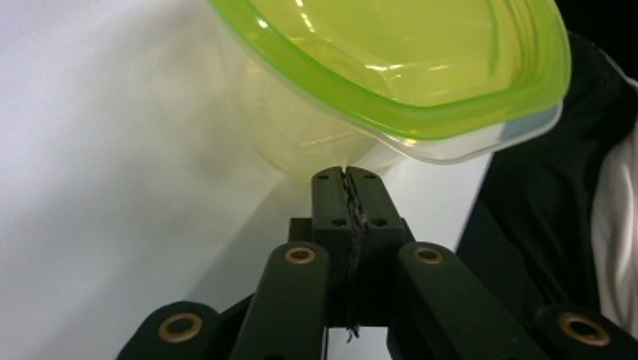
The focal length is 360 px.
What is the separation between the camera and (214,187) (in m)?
0.12

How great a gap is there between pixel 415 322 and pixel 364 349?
45 mm

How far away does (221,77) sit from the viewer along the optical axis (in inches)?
5.49

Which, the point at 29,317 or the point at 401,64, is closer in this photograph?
the point at 29,317

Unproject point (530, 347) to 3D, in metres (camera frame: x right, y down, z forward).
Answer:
(0.030, 0.024, 0.052)

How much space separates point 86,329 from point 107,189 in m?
0.04

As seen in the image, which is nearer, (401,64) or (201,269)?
(201,269)

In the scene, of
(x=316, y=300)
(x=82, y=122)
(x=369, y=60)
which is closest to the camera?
(x=316, y=300)

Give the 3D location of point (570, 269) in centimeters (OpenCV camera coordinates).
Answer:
(16.1, 5.7, 23.3)

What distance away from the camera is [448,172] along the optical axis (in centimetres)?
16.5

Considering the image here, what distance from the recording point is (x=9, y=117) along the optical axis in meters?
0.11

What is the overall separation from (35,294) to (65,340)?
0.049ft

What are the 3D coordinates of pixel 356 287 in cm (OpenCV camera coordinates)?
(0.9, 2.5, 8.2)

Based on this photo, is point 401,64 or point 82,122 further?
point 401,64

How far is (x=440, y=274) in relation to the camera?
6.9cm

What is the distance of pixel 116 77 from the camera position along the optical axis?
0.417ft

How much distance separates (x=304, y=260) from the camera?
72 mm

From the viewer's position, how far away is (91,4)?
0.14 meters

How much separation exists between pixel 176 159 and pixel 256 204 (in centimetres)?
3.1

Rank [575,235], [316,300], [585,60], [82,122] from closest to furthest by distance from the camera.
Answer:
[316,300] → [82,122] → [575,235] → [585,60]

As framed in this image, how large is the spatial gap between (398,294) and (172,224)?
0.238ft

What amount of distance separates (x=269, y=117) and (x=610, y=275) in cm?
23.4

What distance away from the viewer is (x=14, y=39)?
12.1 cm
